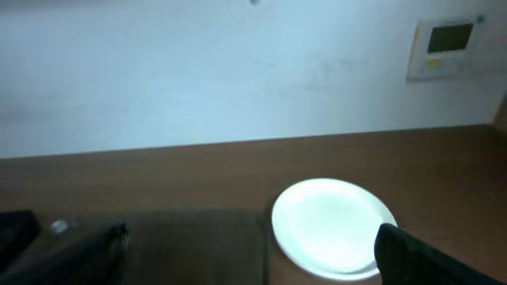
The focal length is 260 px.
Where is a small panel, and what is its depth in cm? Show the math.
Pixel: (447, 43)
Edges: (442, 20), (449, 75)
Size in pixels = √((449 − 442)² + (75 − 20)²) = 55 px
Actual size ≈ 12.2 cm
Depth = focal length × actual size / size in pixels = 260 × 12.2 / 55 = 57.7 cm
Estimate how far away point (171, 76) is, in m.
0.615
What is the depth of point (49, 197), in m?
0.570
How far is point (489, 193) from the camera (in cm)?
44.4
